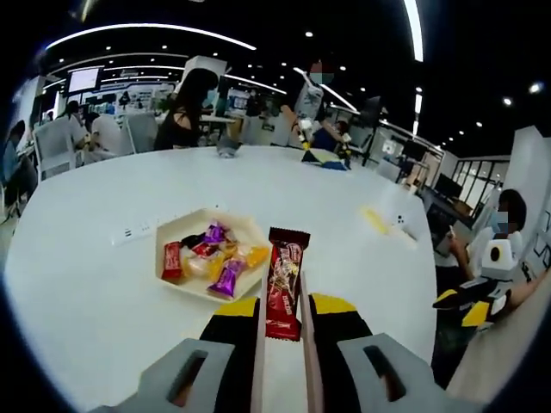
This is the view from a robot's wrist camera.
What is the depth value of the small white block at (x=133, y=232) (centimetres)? 28.0 cm
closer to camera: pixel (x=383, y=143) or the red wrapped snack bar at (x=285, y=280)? The red wrapped snack bar at (x=285, y=280)
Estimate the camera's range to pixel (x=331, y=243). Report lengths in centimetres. 42.9 cm
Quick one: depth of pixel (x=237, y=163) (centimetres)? 77.3 cm
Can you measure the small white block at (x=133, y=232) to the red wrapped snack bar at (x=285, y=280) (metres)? 0.336 m
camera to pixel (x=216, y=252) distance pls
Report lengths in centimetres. 29.5 cm
